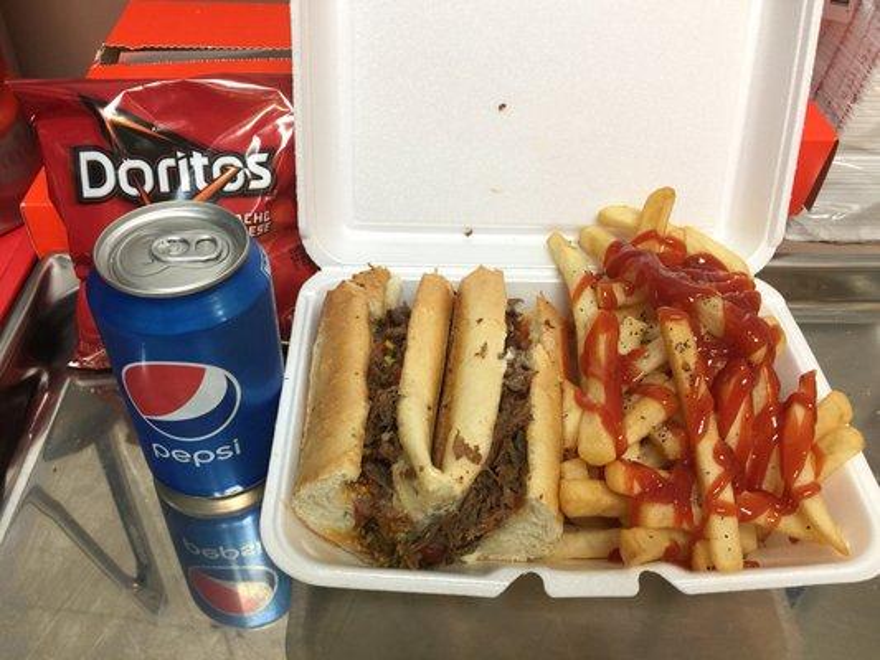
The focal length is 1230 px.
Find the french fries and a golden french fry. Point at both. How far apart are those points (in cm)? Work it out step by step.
French fries: at (684, 403), depth ≈ 47.5 cm
Golden french fry: at (707, 443), depth ≈ 46.6 cm
Gap in the image plane ≈ 1.6 cm
Depth gap = 47.5 − 46.6 = 0.9 cm
Straight-line distance = √(gap in the image plane² + depth gap²) = √(1.6² + 0.9²) = 1.8 cm
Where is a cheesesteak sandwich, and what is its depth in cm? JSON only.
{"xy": [433, 423], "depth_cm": 48.8}
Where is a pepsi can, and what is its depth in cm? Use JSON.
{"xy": [192, 344], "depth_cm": 45.2}
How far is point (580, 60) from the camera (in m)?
0.55
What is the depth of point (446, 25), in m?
0.54
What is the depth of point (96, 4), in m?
0.69
